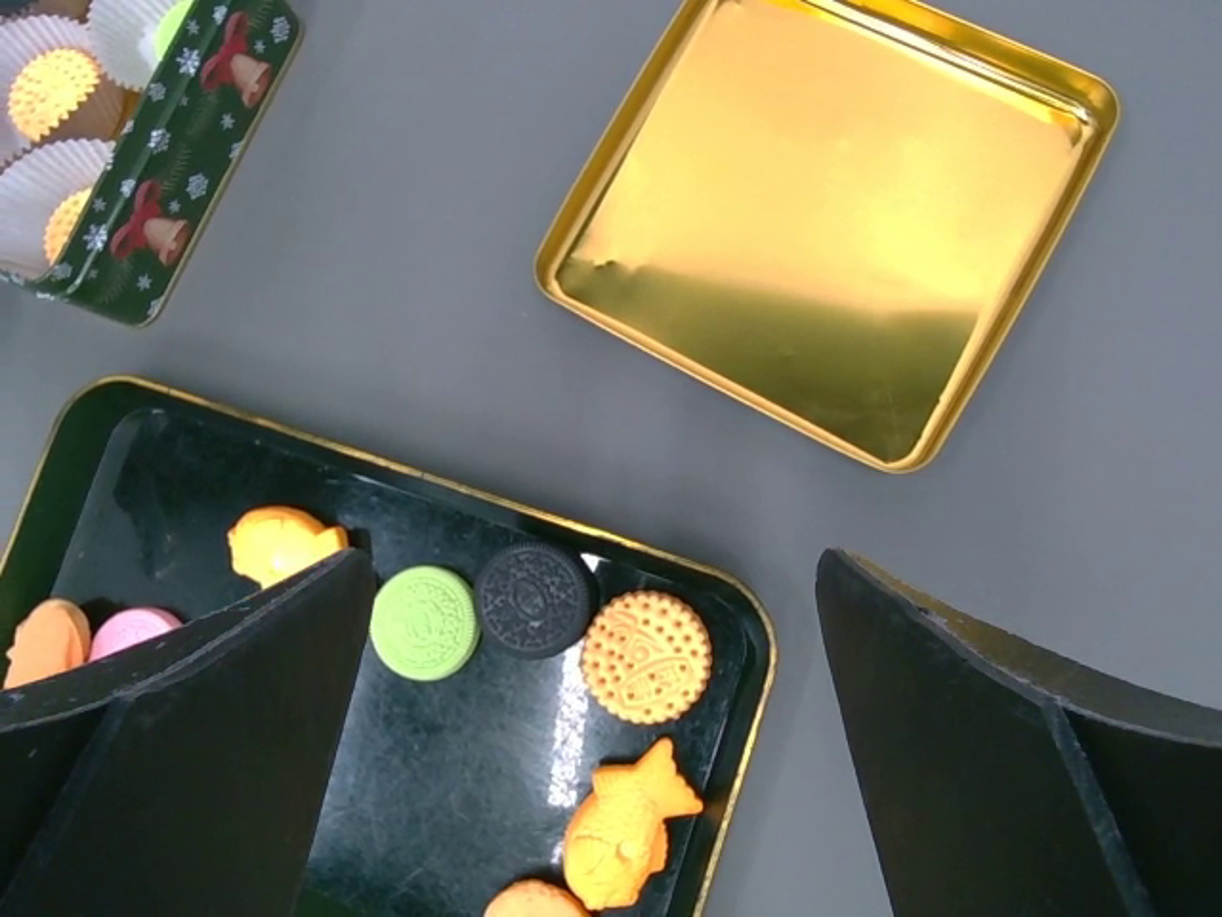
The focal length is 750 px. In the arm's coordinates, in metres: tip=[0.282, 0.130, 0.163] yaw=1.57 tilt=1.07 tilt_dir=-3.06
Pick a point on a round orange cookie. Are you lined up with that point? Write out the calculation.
Round orange cookie: pixel (646, 658)
Going straight down, the gripper lands at: (654, 586)
Gap right in the image ≈ -0.002 m
Gap up in the image ≈ -0.026 m
Image right, in the arm's axes = (cos(yaw), sin(yaw)) = (cos(1.57), sin(1.57)) = (0.001, 1.000)
Image up, in the arm's axes = (-sin(yaw), cos(yaw)) = (-1.000, 0.001)
Move = gap right × image right + gap up × image up = -0.002 × (0.001, 1.000) + (-0.026) × (-1.000, 0.001) = (0.026, -0.002) m
Target = tip + move = (0.282, 0.130) + (0.026, -0.002) = (0.308, 0.128) m
Distance to move = √(0.026² + (-0.002)²) = 0.026 m
Lined up (within 0.02 m)? 0.026 ≥ 0.02, so no
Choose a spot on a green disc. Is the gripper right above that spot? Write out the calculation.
Green disc: pixel (422, 629)
Going straight down, the gripper lands at: (654, 586)
Gap right in the image ≈ -0.090 m
Gap up in the image ≈ -0.016 m
Image right, in the arm's axes = (cos(yaw), sin(yaw)) = (cos(1.57), sin(1.57)) = (0.001, 1.000)
Image up, in the arm's axes = (-sin(yaw), cos(yaw)) = (-1.000, 0.001)
Move = gap right × image right + gap up × image up = -0.090 × (0.001, 1.000) + (-0.016) × (-1.000, 0.001) = (0.016, -0.090) m
Target = tip + move = (0.282, 0.130) + (0.016, -0.090) = (0.298, 0.040) m
Distance to move = √(0.016² + (-0.090)²) = 0.091 m
Lined up (within 0.02 m)? 0.091 ≥ 0.02, so no
